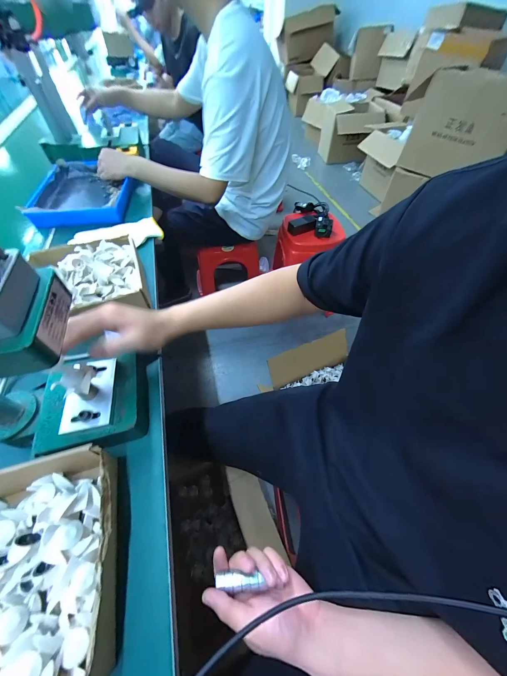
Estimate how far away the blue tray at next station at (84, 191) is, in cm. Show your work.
Opposite edges: (22, 208), (128, 207)
True span ~ 31.7 cm
Span in pixels = sqrt((128 - 22)**2 + (208 - 207)**2) = 106 px
Focal length ~ 240 px
Distance from the camera = focal length * true span / span in pixels = 240 * 31.7 / 106 = 71.8 cm
